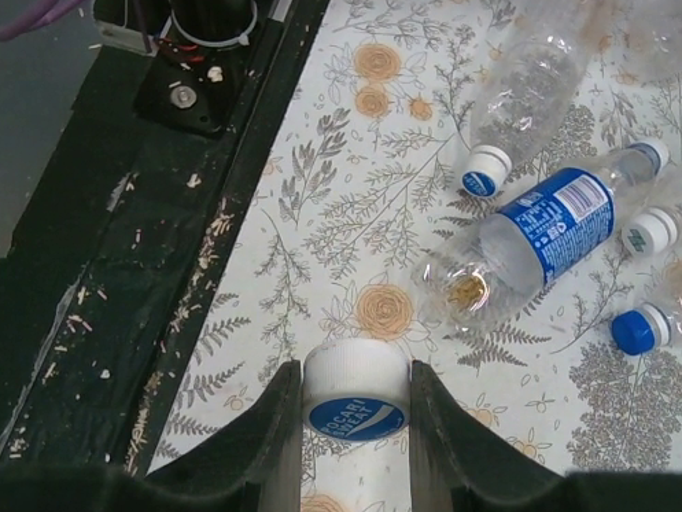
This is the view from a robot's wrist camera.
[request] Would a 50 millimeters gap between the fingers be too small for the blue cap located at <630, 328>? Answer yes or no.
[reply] No.
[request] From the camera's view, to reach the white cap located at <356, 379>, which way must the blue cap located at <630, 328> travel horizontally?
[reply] Left.
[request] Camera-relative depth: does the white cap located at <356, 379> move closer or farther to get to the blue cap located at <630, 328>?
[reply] Farther.
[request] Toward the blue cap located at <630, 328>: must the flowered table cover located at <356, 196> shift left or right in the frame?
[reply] Right.
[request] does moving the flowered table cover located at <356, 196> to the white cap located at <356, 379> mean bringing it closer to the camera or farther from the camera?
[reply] Closer.
